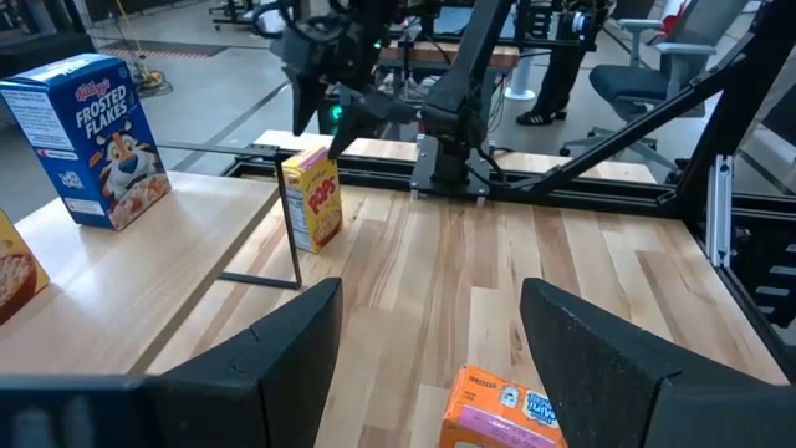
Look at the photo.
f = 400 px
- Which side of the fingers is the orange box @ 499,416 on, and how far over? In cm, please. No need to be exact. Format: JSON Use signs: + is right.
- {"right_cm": 5}
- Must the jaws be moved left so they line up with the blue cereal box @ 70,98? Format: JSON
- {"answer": true}
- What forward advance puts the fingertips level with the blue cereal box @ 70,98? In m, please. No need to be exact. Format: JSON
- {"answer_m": 0.20}
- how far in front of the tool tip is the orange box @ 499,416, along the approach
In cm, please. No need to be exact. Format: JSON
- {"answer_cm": 9}
